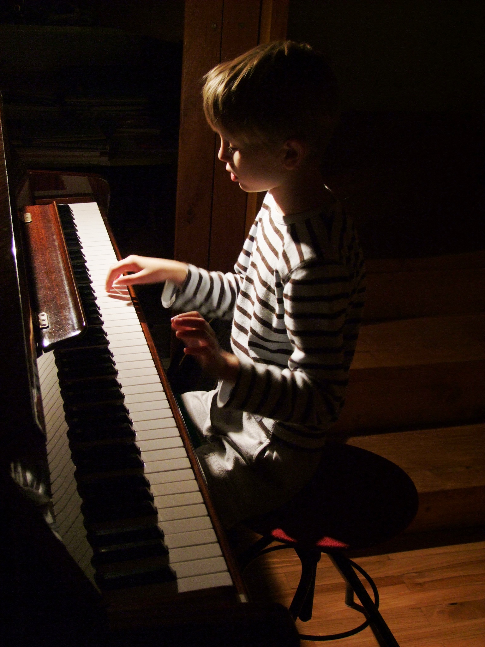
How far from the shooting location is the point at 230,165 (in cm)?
107

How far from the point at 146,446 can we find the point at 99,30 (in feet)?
5.58

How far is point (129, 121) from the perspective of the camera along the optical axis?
2.18m

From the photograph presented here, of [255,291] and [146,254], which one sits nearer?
[255,291]

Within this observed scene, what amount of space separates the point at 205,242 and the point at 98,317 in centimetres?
92

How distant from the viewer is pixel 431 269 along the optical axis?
2330 millimetres

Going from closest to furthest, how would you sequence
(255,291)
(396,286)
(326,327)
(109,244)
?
(326,327) → (255,291) → (109,244) → (396,286)

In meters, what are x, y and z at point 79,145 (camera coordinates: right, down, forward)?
(-0.59, -0.64, 2.07)

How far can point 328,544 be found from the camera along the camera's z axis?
106cm

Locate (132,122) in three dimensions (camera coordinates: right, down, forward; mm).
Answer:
(-416, -764, 2178)

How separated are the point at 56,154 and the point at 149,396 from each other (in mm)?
1330

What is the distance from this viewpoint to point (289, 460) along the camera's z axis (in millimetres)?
1118

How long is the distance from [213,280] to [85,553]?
0.74m

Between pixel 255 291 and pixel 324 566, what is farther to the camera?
pixel 324 566

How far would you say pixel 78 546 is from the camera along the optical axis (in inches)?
30.4

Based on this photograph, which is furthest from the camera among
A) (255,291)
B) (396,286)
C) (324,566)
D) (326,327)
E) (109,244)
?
(396,286)

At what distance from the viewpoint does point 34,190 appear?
164 centimetres

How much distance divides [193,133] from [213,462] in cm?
119

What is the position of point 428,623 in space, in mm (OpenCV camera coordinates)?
(553, 892, 1710)

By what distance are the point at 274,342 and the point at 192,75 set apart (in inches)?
43.5

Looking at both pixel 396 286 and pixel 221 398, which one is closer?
pixel 221 398

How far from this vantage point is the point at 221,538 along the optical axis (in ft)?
2.71

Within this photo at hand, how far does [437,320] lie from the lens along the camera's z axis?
232 cm
